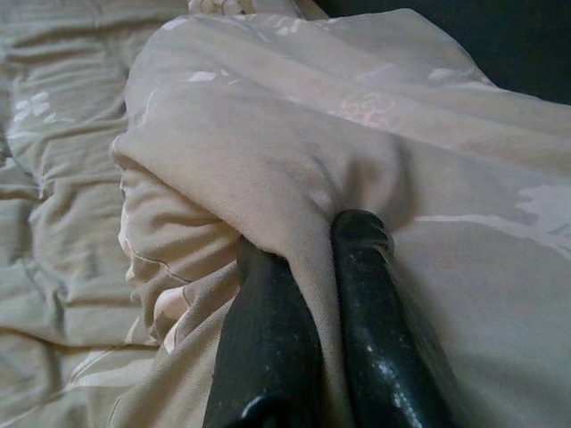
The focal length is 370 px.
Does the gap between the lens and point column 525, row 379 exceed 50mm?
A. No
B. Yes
B
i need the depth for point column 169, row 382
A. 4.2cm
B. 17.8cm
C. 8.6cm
C
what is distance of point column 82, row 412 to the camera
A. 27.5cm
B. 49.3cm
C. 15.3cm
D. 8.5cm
A
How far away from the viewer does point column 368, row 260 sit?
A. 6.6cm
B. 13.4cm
A
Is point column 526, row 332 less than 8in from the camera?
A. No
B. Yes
B
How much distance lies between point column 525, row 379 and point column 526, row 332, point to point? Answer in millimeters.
12mm
